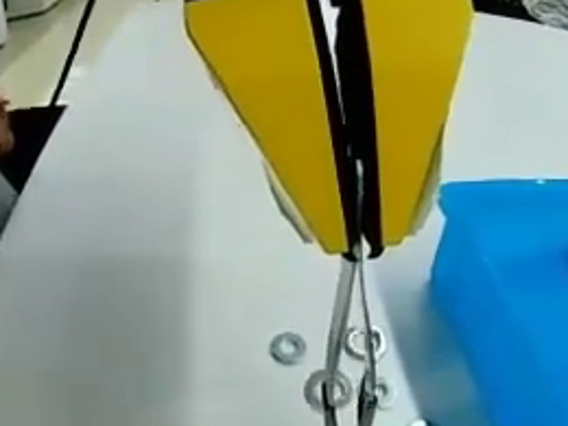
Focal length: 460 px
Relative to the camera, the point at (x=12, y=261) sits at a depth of 22.4 cm.
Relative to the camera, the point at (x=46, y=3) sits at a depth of 340.6 cm.
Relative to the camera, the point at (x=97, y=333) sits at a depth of 19.3 cm.
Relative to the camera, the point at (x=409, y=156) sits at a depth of 7.4 cm.
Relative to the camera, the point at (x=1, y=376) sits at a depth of 16.9 cm.
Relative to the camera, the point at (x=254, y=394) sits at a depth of 17.4 cm.
